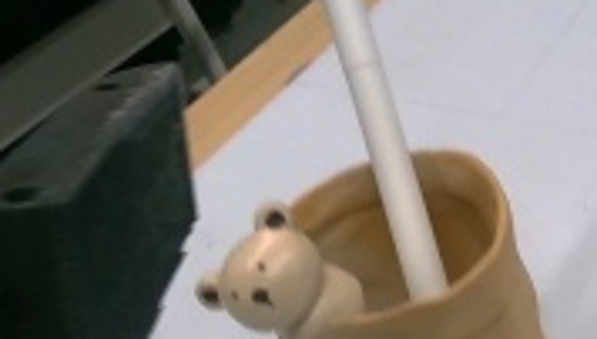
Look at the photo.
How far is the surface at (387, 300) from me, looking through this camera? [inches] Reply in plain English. The surface at (387, 300) sits about 10.0 in away.
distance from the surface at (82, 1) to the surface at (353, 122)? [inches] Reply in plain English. 59.2 in or so.
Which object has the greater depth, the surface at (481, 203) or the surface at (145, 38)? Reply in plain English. The more distant is the surface at (145, 38).
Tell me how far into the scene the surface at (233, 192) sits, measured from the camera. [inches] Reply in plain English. It's about 15.4 in away.
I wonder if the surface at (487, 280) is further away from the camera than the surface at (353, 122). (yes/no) No
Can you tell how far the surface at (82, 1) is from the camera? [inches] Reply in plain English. I'd estimate 69.3 in.
